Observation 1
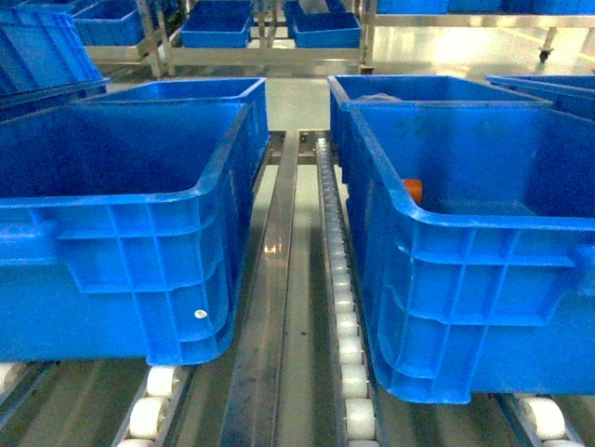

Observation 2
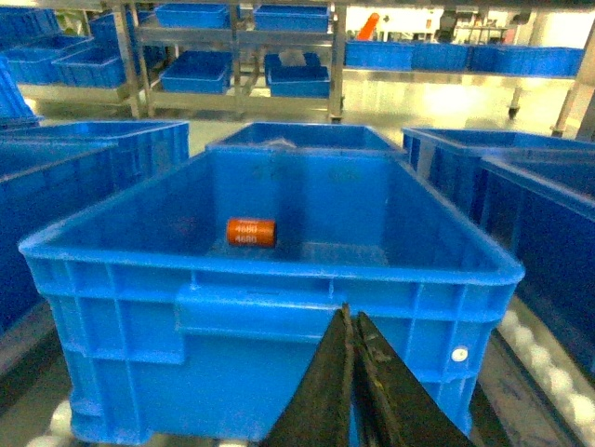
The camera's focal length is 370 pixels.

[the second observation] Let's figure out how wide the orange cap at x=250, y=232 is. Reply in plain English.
My estimate is 1.7 in.
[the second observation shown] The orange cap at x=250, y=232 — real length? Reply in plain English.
Around 3.2 in, longest side.
